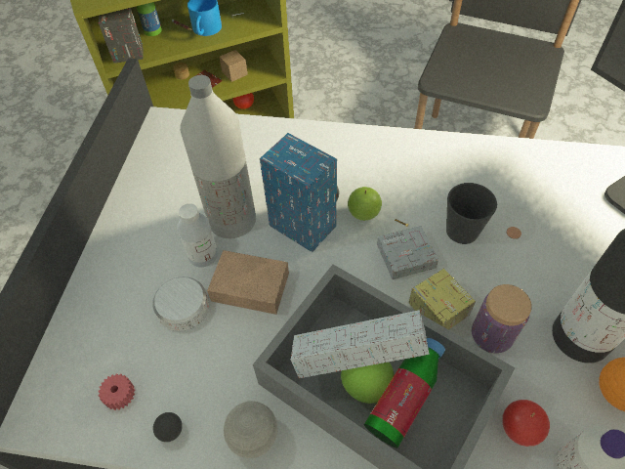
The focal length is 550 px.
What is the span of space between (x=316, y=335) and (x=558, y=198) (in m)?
0.549

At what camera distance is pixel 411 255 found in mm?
921

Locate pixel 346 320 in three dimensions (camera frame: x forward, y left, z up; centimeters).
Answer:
(87.9, -5.4, -13.8)

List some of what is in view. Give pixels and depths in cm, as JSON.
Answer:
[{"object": "box", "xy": [407, 252], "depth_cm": 92.5}, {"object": "can", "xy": [181, 304], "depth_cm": 86.8}]

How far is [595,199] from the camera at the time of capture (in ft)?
3.322

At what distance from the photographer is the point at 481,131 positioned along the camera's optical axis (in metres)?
2.391

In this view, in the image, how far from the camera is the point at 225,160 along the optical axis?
82.7 centimetres

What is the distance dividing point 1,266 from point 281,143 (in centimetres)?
163.8

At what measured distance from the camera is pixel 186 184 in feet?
3.480

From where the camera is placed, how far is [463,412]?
0.790 meters

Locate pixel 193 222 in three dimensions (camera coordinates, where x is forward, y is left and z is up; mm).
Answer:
(866, 187, 19)

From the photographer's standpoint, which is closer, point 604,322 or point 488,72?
point 604,322

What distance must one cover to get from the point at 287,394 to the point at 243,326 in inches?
6.22

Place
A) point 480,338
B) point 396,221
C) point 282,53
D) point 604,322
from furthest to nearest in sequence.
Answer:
point 282,53 → point 396,221 → point 480,338 → point 604,322

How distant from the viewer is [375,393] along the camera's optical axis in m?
0.752

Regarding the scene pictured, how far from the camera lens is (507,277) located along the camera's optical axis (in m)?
0.922

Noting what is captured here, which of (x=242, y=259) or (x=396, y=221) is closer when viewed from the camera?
(x=242, y=259)

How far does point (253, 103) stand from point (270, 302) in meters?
1.251
